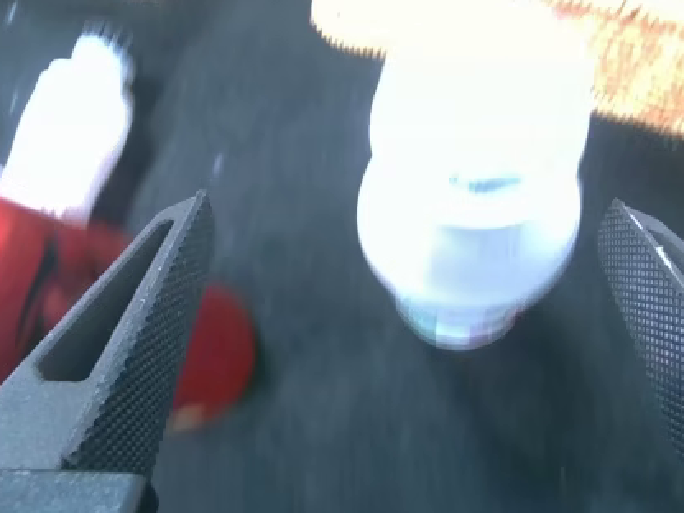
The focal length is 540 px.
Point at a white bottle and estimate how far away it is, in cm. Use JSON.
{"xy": [76, 120], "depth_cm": 22.4}
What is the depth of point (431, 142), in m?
0.077
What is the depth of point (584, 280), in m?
0.205
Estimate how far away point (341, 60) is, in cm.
24.8
